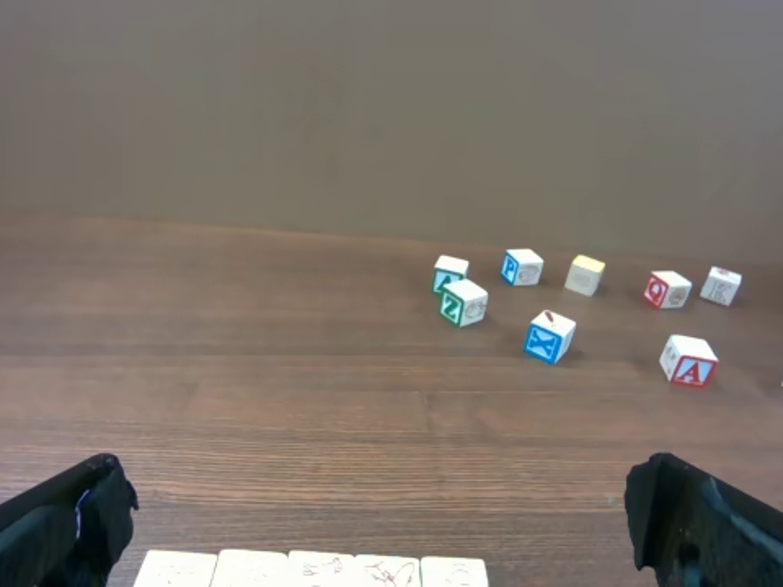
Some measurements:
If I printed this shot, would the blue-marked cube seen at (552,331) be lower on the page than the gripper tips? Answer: no
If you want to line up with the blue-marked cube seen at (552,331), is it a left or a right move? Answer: right
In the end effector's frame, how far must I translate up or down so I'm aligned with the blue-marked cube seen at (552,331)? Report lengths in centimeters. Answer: down by 14.4
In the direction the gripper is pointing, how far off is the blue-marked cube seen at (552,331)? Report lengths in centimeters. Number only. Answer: 30.3
